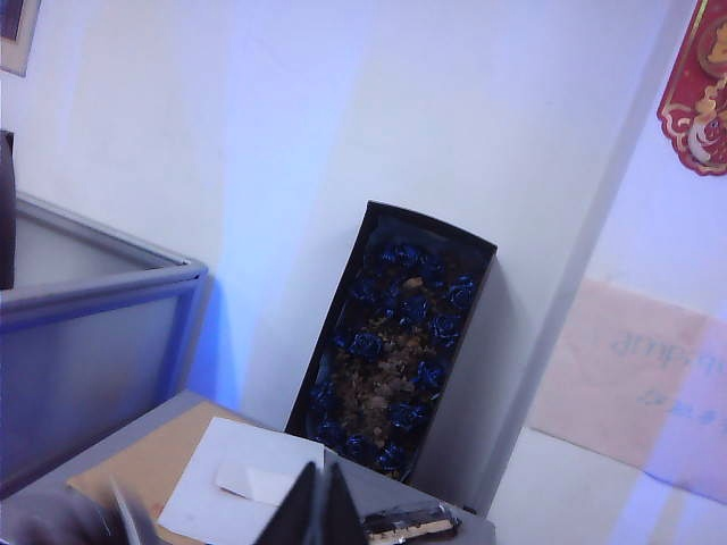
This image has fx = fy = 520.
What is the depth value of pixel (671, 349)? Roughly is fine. In camera coordinates, pixel (671, 349) has a depth of 64 cm.
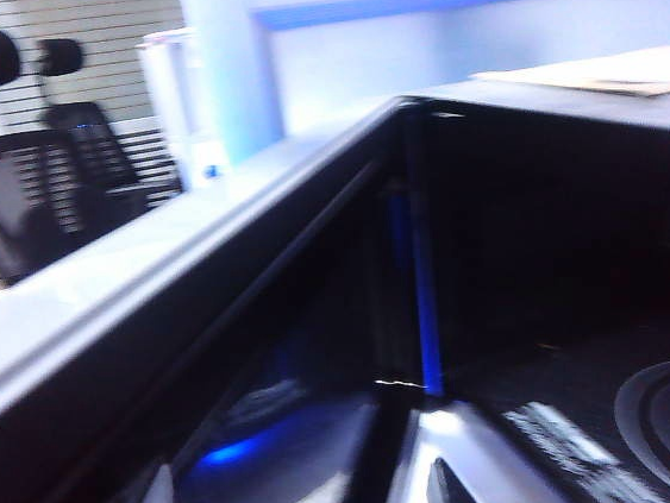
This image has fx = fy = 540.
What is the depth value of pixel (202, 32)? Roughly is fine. In camera coordinates, pixel (202, 32) has a depth of 44 cm.
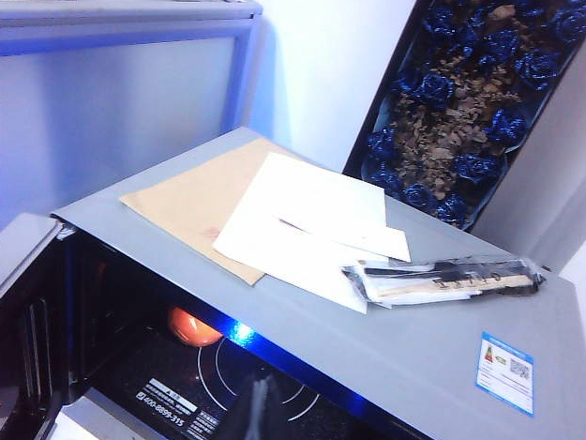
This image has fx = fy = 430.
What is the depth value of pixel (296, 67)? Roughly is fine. In camera coordinates, pixel (296, 67) has a depth of 81 cm.
